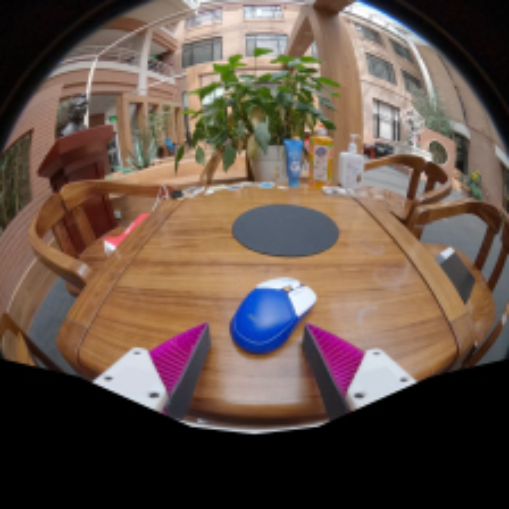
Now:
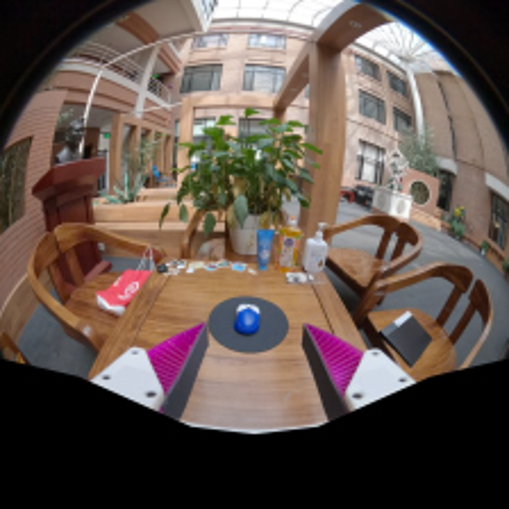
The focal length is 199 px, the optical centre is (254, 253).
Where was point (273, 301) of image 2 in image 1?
[313, 207]
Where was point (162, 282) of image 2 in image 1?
[176, 204]
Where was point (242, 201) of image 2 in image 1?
[262, 126]
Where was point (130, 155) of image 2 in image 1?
[140, 130]
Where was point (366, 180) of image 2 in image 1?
[385, 138]
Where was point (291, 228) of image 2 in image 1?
[323, 137]
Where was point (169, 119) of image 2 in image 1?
[175, 93]
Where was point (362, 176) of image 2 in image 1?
[380, 134]
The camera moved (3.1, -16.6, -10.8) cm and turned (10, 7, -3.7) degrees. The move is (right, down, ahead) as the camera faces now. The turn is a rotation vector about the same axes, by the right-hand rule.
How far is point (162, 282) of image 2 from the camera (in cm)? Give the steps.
In image 1: (176, 204)
Lens distortion: too large to triangulate
Estimated depth ≈ 63.1 cm
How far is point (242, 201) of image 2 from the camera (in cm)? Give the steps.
In image 1: (262, 126)
Lens distortion: too large to triangulate
Estimated depth ≈ 95.1 cm
